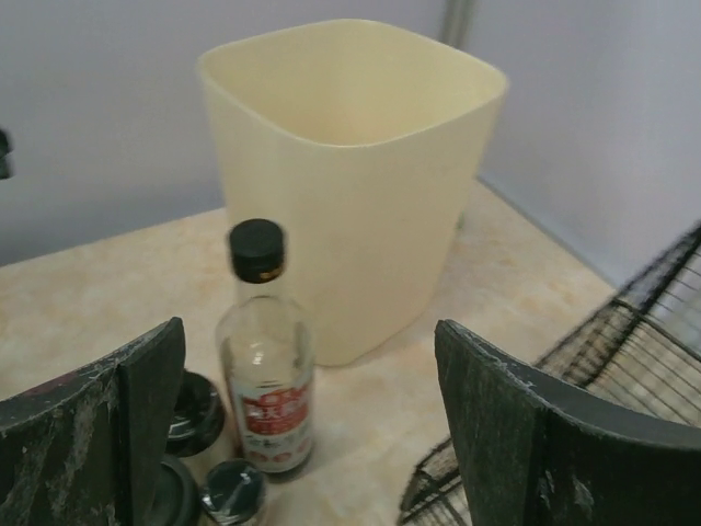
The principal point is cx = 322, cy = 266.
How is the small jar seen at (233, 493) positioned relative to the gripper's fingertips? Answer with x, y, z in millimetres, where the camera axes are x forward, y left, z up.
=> (143, 51, -120)
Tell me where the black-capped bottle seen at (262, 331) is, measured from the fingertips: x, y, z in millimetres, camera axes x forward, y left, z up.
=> (131, 31, -18)
